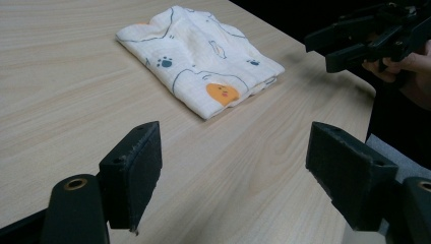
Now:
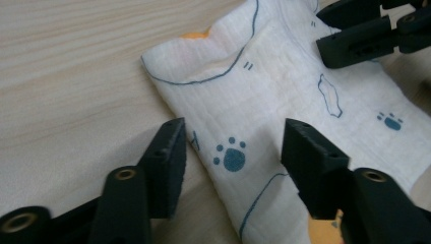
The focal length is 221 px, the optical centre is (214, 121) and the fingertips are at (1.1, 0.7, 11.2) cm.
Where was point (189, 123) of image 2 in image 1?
[143, 55]
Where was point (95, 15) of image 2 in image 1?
[86, 22]
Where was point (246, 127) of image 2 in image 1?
[172, 54]
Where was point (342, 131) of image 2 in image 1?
[227, 63]
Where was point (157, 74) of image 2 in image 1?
[125, 38]
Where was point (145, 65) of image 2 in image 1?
[118, 37]
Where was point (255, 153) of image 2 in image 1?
[177, 62]
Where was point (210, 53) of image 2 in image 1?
[151, 29]
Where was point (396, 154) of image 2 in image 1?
[256, 72]
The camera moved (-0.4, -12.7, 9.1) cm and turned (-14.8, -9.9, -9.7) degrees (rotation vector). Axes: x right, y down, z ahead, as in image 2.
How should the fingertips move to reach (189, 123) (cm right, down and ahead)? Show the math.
Same point in image 1: (143, 55)
Lens distortion: small
Without the rotation = (143, 55) rotated by (14.8, 9.9, 9.7) degrees = (195, -19)
Parallax in y = -19 - 123 = -142 px
Pixels from centre = -19 - 121 = -140 px
Depth = (focal length * move down - pixels from centre * move ahead) / parallax = (221 * (-12.7) - (-140) * 9.1) / (-142) = (-2806.7 - (-1274)) / (-142) = -1532.7 / (-142) = 10.8 cm
Right of the camera = (x - centre x) * depth / focal length = (189 - 214) * 10.8 / 221 = -1.2 cm
Down from the camera = (y - centre y) * depth / focal length = (123 - 121) * 10.8 / 221 = 0.1 cm
Offset = (right, down, depth) - fingertips = (-1.2, 0.1, 10.8) - (1.1, 0.7, 11.2) = (-2.3, -0.6, -0.4) cm
Would closing now pinch that exact spot? maybe
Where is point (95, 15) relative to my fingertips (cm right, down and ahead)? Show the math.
Same point in image 1: (86, 22)
Lens distortion: small
Without the rotation = (86, 22) rotated by (14.8, 9.9, 9.7) degrees = (140, -65)
Parallax in y = -65 - 15 = -80 px
Pixels from centre = -65 - 121 = -186 px
Depth = (focal length * move down - pixels from centre * move ahead) / parallax = (221 * (-12.7) - (-186) * 9.1) / (-80) = (-2806.7 - (-1692.6)) / (-80) = -1114.1 / (-80) = 13.9 cm
Right of the camera ~ -7.6 cm
Down from the camera ~ -6.8 cm
Offset = (right, down, depth) - fingertips = (-7.6, -6.8, 13.9) - (1.1, 0.7, 11.2) = (-8.7, -7.5, 2.7) cm
Would closing now pinch that exact spot? no
